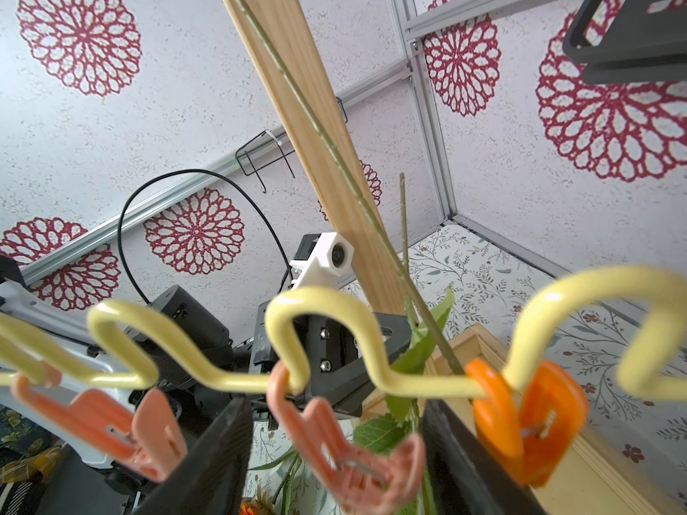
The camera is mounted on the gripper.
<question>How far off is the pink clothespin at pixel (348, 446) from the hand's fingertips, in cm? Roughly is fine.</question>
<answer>1 cm</answer>
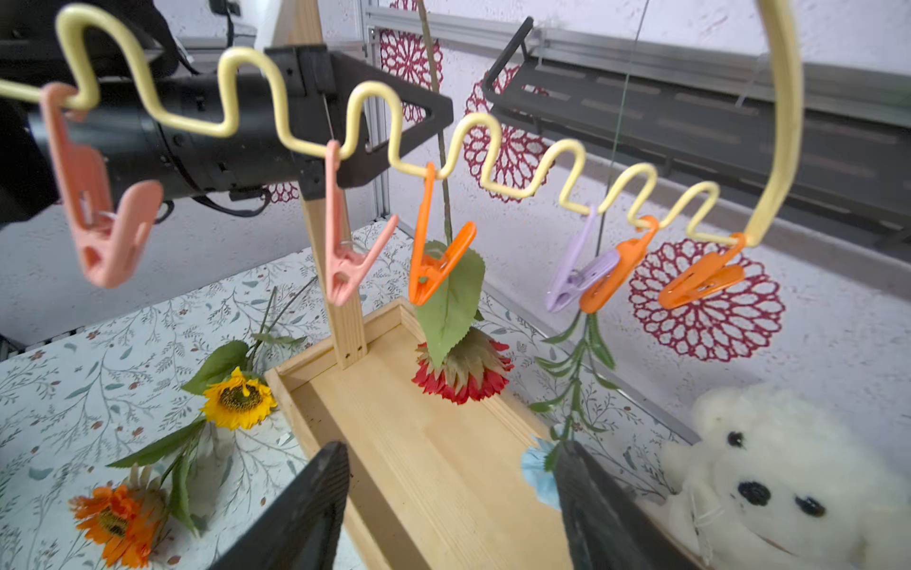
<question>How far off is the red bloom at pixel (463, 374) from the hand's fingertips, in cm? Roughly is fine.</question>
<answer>25 cm</answer>
